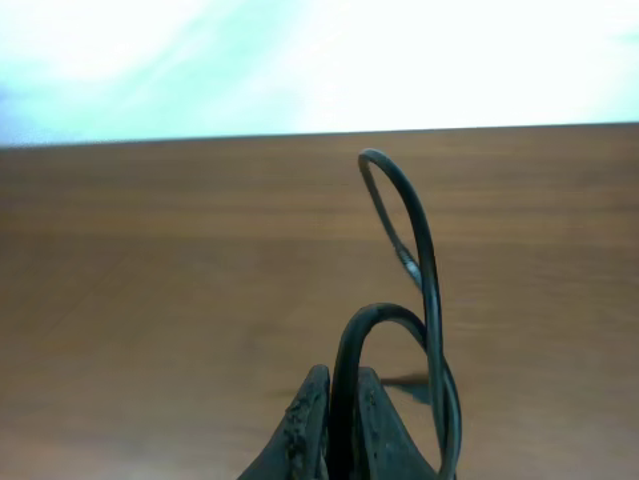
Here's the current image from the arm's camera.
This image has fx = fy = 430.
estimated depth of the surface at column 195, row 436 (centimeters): 50.0
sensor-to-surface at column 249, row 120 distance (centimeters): 58.1
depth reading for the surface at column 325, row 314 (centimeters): 50.3
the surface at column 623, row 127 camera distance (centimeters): 47.0
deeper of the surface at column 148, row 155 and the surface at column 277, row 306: surface at column 148, row 155
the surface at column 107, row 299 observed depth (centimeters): 60.1
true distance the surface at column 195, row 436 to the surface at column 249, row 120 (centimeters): 39.4
